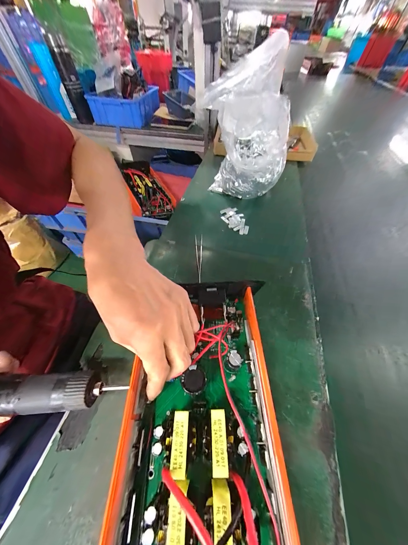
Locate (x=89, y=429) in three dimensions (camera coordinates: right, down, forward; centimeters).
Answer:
(-12.1, 16.5, 19.0)

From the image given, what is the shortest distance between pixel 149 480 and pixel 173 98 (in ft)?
3.432

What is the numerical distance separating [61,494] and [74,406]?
0.073 metres

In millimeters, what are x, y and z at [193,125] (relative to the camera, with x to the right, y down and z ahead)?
(-41, -602, 737)

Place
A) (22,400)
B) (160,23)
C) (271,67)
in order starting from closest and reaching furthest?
(22,400), (271,67), (160,23)

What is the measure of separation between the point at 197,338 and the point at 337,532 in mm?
191

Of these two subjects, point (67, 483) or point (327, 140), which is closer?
point (67, 483)

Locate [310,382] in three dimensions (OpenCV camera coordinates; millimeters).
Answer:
(125, 130, 212)

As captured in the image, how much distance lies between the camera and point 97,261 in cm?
16.1

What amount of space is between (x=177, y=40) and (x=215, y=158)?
4.939 ft

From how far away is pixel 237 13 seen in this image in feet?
4.240

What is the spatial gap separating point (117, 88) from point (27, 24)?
0.836 feet

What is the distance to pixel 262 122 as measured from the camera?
413 millimetres

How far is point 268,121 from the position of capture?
0.408m

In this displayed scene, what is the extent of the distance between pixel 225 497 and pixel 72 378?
17.0cm

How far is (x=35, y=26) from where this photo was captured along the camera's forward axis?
522 mm

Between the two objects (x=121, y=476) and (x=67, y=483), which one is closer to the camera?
(x=121, y=476)

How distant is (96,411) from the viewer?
7.80 inches

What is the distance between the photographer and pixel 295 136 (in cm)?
65.3

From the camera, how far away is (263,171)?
0.352 meters

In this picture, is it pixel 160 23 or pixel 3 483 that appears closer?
pixel 3 483

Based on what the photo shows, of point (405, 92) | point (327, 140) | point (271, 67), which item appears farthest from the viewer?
point (405, 92)

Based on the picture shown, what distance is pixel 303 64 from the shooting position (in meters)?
1.626
